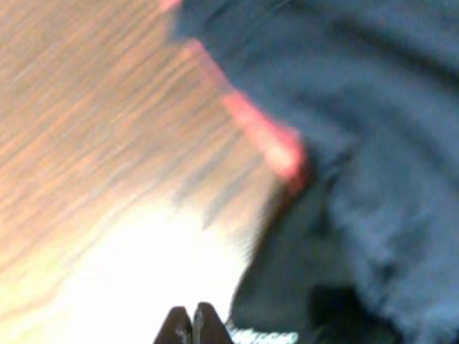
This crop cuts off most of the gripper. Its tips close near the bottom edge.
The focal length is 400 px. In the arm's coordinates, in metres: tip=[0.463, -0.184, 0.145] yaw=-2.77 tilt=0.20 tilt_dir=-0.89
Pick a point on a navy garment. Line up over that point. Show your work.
Navy garment: pixel (418, 65)
Going straight down, the gripper lands at: (206, 186)
Error right in the image ~ 0.115 m
Error up in the image ~ 0.071 m
Image right, in the arm's axes = (cos(yaw), sin(yaw)) = (cos(-2.77), sin(-2.77)) = (-0.932, -0.363)
Image up, in the arm's axes = (-sin(yaw), cos(yaw)) = (0.363, -0.932)
Move = error right * image right + error up * image up = 0.115 * (-0.932, -0.363) + 0.071 * (0.363, -0.932) = (-0.081, -0.108) m
New position = tip + move = (0.463, -0.184) + (-0.081, -0.108) = (0.382, -0.292) m
Length of the move = sqrt((-0.081)**2 + (-0.108)**2) = 0.135 m
Already lined up (within 0.02 m)? 0.135 >= 0.02, so no
